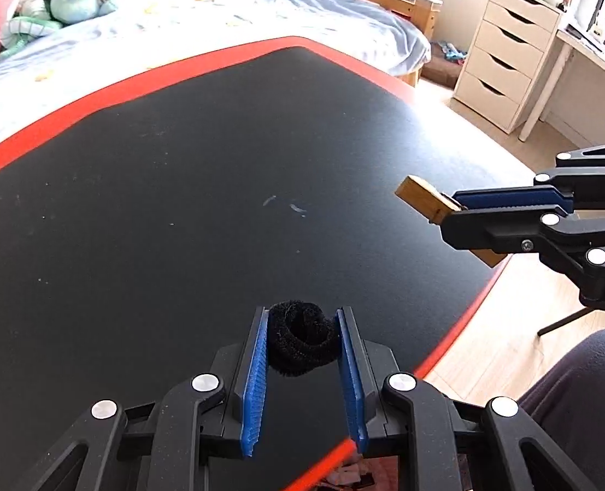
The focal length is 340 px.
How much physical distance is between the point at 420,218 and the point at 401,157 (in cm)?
8.5

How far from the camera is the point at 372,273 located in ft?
0.805

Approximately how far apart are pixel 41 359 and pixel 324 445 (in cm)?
20.0

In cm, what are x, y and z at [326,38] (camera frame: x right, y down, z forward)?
(5.3, -47.3, 66.1)

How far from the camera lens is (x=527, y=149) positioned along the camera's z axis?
4.128 feet

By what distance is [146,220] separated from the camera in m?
0.254

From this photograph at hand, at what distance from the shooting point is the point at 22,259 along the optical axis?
0.215 metres

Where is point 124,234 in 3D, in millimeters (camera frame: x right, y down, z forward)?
(-144, -8, 244)

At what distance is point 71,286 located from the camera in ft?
0.691

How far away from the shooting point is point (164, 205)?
0.266 metres

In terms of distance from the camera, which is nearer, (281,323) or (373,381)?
(373,381)

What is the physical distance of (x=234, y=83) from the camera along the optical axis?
0.397m

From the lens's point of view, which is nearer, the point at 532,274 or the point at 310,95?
the point at 310,95

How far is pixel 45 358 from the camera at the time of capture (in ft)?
0.574

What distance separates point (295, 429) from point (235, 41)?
2.465 feet

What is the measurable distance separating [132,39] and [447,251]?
0.869m

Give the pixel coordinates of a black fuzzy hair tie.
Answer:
(301, 338)

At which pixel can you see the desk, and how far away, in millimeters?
[136,195], 269 millimeters

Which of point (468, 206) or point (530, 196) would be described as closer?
point (530, 196)
